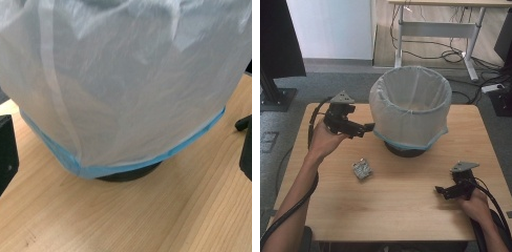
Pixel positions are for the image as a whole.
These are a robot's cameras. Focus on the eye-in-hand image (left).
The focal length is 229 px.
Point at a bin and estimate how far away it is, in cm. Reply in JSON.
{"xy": [123, 79], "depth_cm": 13.9}
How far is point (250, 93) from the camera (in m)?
0.495
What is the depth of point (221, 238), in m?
0.305
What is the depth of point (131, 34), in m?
0.126
